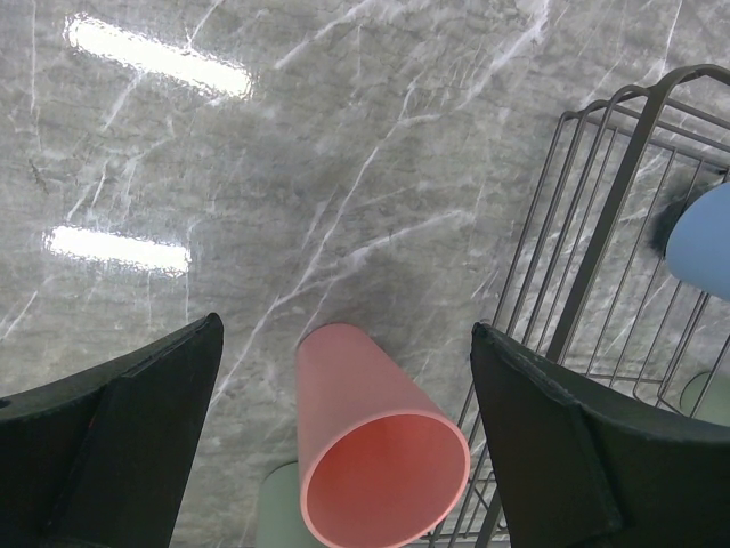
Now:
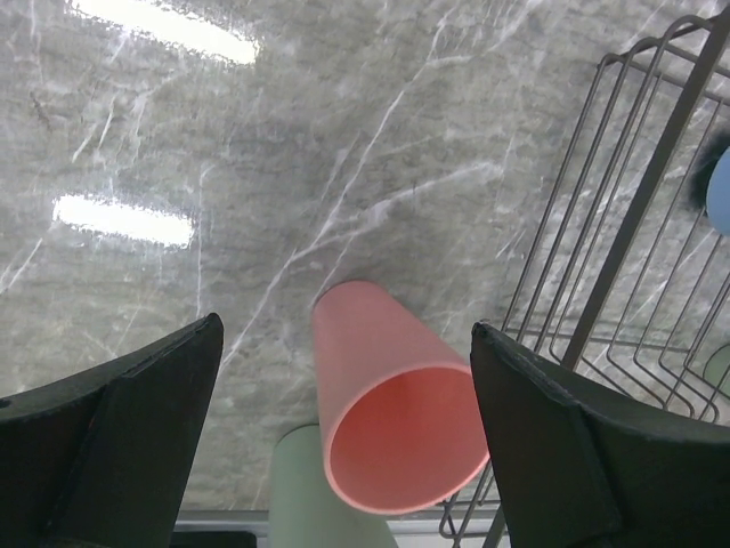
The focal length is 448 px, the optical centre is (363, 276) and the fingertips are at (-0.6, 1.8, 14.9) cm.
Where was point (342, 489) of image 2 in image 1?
[317, 532]
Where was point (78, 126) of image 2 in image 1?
[72, 188]
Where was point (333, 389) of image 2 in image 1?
[312, 430]
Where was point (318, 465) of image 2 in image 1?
[297, 504]
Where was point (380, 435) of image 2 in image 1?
[357, 476]
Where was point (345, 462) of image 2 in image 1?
[321, 503]
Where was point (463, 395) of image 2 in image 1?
[435, 440]
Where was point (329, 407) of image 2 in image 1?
[307, 448]
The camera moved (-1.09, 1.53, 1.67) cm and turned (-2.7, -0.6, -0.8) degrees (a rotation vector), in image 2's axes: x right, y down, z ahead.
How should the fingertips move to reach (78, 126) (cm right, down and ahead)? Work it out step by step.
In image 1: (72, 188)
Lens distortion: small
Without the rotation = (72, 188) rotated by (2.7, 0.6, 0.8) degrees = (77, 162)
Parallax in y = 162 - 126 = 36 px
Pixels from centre = 162 - 276 = -114 px
Depth = (focal length * move down - pixels from centre * move ahead) / parallax = (448 * 1.53 - (-114) * 1.67) / 36 = (685.44 - (-190.38)) / 36 = 875.82 / 36 = 24.3 cm
Right of the camera ~ -15.7 cm
Down from the camera ~ -8.3 cm
From the fingertips = (right, down, depth) - fingertips = (-15.7, -8.3, 24.3) - (-0.6, 1.8, 14.9) = (-15.1, -10.1, 9.4) cm
Between the fingers? no
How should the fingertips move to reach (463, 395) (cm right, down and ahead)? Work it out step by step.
In image 1: (435, 440)
Lens distortion: small
Without the rotation = (435, 440) rotated by (2.7, 0.6, 0.8) degrees = (437, 418)
Parallax in x = 437 - 463 = -26 px
Pixels from centre = 437 - 363 = 74 px
Depth = (focal length * move right - pixels from centre * move ahead) / parallax = (448 * (-1.09) - 74 * 1.67) / (-26) = (-488.32 - 123.58) / (-26) = -611.9 / (-26) = 23.5 cm
Right of the camera = (x - centre x) * depth / focal length = (463 - 363) * 23.5 / 448 = 5.2 cm
Down from the camera = (y - centre y) * depth / focal length = (395 - 276) * 23.5 / 448 = 6.2 cm
From the fingertips = (right, down, depth) - fingertips = (5.2, 6.2, 23.5) - (-0.6, 1.8, 14.9) = (5.8, 4.4, 8.6) cm
Between the fingers? no
